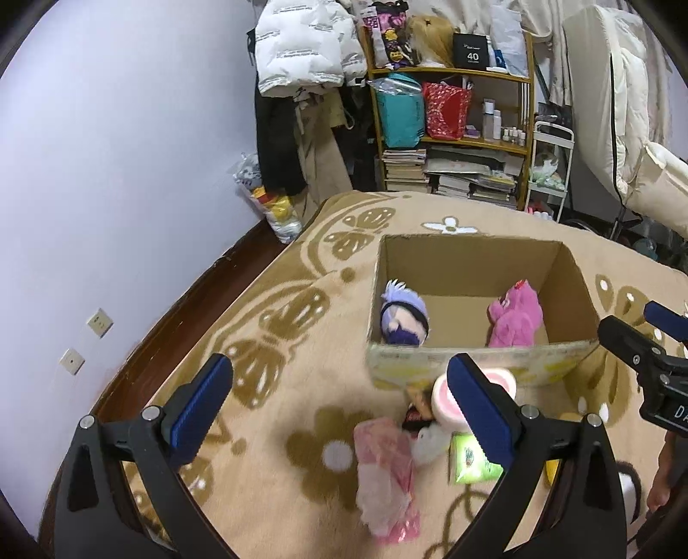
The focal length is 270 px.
Q: How much distance separates the camera from the green tissue pack at <471, 460>?
(A) 7 inches (B) 13 inches
A: A
Q: Say whether the wooden shelf at <477, 142> is located less than 20 inches from the camera that shot this.
(A) Yes (B) No
A: B
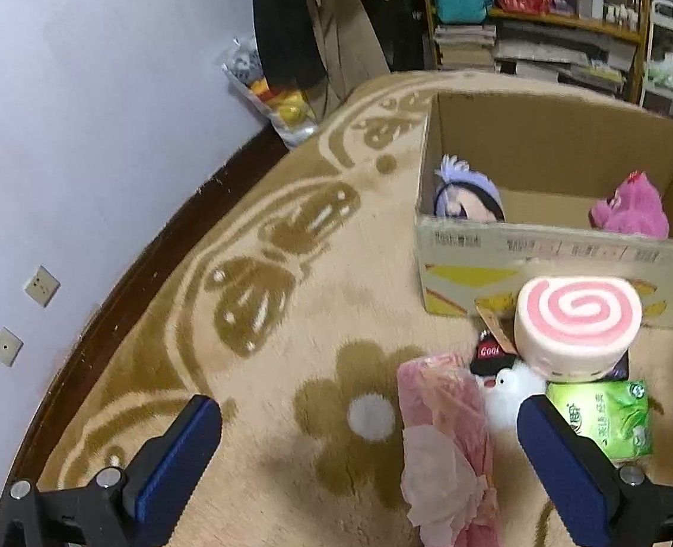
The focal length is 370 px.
Q: How much distance separates the camera from the rug at <269, 335>?
(A) 12 inches (B) 25 inches
A: A
Q: Say whether pixel <212, 487> is located less than 4.9 inches from the camera that shot this.
(A) No (B) Yes
A: A
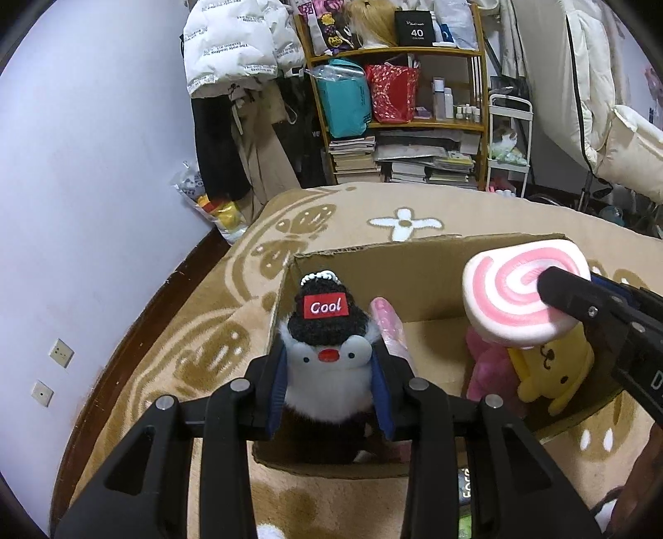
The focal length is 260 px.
Q: How much distance separates the camera from the single penguin plush at <327, 365>?
(A) 18 inches (B) 7 inches (C) 4 inches (D) 11 inches
A: C
Q: Say whether pixel <259, 443> is located less than 2 inches from the camera that shot this.
(A) Yes (B) No
A: B
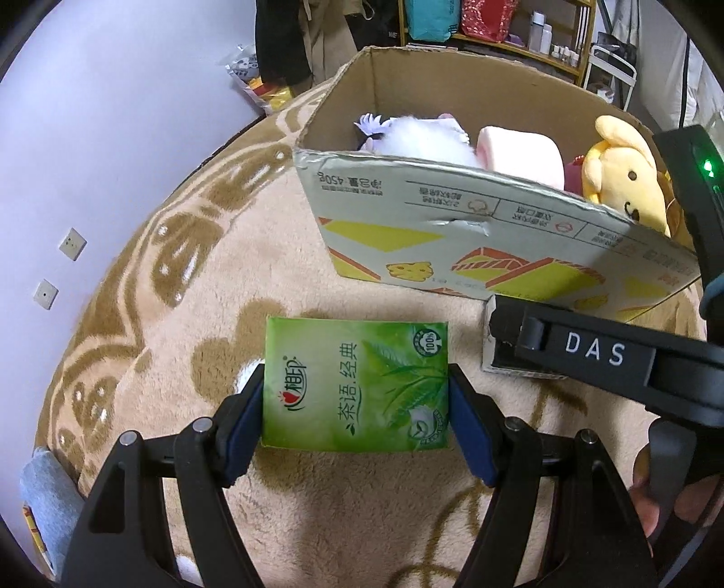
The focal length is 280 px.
Q: How much distance separates the camera from the beige carpet at <181, 325>?
(A) 7 inches (B) 5 inches
A: A
Q: Say whether the cardboard box at <453, 226> is located less than 8 inches from the camera that shot this.
(A) Yes (B) No
A: A
